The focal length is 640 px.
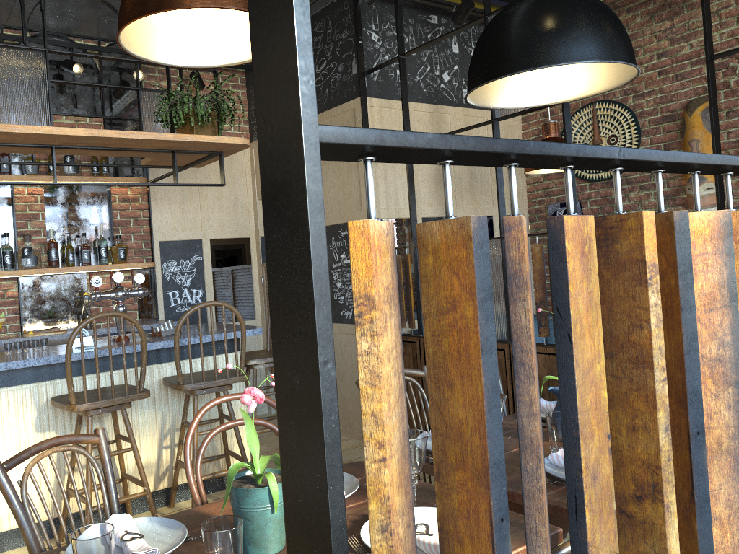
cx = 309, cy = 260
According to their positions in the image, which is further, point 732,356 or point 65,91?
point 65,91

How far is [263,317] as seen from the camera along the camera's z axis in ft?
19.3

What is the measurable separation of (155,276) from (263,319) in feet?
3.63

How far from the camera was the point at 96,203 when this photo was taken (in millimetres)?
5152

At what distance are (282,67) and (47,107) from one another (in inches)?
144

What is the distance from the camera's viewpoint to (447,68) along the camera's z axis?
508 cm

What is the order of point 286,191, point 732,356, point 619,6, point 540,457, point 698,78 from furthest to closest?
point 619,6
point 698,78
point 732,356
point 540,457
point 286,191

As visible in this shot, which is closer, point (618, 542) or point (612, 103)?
point (618, 542)

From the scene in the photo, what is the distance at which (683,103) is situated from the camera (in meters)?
4.41

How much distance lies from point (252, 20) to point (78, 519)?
3.64 m

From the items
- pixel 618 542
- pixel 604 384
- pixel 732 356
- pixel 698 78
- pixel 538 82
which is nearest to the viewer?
pixel 604 384

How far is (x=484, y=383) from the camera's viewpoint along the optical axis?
423 mm

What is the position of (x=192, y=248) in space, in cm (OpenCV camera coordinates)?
(-103, -11, 560)

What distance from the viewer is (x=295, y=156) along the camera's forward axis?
36 centimetres

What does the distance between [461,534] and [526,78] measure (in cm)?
215

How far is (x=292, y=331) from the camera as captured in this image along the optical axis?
14.6 inches

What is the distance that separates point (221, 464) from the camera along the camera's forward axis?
3920 millimetres

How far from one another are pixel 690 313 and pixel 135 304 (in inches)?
199

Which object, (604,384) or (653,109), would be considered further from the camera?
(653,109)

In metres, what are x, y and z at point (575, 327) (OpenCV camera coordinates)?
(0.21, 0.05, 0.51)

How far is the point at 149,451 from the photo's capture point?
367 centimetres

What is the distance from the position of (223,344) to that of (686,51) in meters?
3.73

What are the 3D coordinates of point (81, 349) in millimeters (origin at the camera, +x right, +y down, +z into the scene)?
(-1104, 432, 3092)
